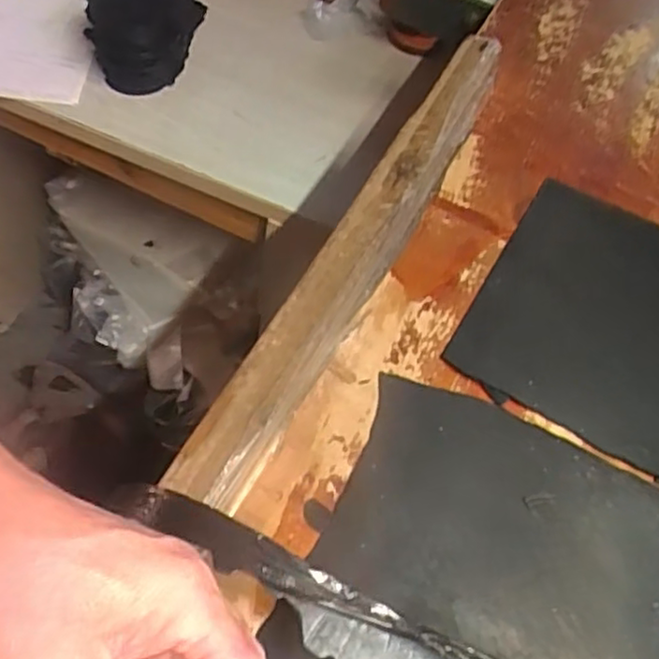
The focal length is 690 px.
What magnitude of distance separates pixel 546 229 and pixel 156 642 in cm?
39.3

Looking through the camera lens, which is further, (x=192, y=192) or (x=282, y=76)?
(x=282, y=76)

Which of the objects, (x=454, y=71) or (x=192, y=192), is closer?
(x=454, y=71)

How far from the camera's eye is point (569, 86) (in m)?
0.61

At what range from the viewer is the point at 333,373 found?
0.42 meters

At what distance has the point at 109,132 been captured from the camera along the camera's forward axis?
773mm

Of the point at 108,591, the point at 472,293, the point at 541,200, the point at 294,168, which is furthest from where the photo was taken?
the point at 294,168

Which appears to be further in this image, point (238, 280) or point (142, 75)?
point (238, 280)

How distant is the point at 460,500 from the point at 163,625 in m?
0.20

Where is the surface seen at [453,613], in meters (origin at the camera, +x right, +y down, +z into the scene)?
(0.061, 0.140, 0.340)

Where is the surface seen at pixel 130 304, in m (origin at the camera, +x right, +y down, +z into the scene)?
(-0.352, -0.044, 1.216)

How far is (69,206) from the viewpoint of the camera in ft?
4.34

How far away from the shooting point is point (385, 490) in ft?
1.23

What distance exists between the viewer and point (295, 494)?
371mm

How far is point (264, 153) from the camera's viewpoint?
2.592 ft

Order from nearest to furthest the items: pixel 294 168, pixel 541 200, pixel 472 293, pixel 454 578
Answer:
pixel 454 578 < pixel 472 293 < pixel 541 200 < pixel 294 168

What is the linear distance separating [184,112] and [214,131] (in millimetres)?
51

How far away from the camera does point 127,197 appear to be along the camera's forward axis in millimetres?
1301

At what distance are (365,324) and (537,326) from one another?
0.378ft

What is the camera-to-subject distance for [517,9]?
674mm

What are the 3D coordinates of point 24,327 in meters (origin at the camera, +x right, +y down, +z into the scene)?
(-0.648, -0.005, 1.461)

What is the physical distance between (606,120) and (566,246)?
170 millimetres

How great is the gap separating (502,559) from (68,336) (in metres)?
1.21
